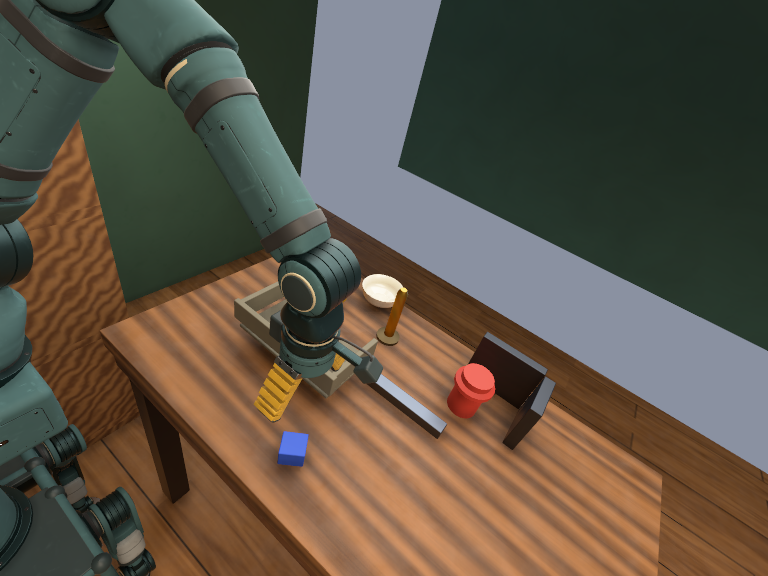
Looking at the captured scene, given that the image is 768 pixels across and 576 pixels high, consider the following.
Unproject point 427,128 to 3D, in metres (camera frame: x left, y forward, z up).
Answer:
(-0.446, 3.817, 1.637)

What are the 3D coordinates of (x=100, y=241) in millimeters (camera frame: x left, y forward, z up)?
(739, 970, 121)

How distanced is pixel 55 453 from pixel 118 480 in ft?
1.461

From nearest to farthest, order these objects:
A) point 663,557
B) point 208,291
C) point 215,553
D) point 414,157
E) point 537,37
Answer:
point 208,291 → point 215,553 → point 663,557 → point 537,37 → point 414,157

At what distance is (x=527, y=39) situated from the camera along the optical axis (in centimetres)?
302.8

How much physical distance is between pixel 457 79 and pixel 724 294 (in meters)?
2.877

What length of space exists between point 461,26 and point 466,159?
111.7 centimetres

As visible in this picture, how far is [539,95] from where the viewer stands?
123.38 inches

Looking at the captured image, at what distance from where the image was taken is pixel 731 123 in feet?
8.362

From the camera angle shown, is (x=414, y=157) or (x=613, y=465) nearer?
(x=613, y=465)

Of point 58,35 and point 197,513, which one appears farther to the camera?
point 197,513

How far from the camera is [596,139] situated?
3.026m

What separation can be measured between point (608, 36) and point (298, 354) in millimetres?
3478

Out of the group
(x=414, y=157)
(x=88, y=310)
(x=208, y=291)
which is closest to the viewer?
(x=208, y=291)

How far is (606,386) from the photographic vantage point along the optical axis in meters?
2.171

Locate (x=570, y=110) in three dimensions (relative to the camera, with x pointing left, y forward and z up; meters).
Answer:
(-1.529, 3.050, 1.455)

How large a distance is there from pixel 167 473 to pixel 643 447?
6.960 ft

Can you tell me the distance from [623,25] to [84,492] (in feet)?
12.868

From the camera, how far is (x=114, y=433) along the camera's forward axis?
1.357 m

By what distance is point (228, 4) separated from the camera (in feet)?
4.893

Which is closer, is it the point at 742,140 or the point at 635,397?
the point at 635,397

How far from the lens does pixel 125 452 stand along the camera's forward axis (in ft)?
4.321

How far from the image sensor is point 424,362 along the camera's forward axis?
3.006 feet
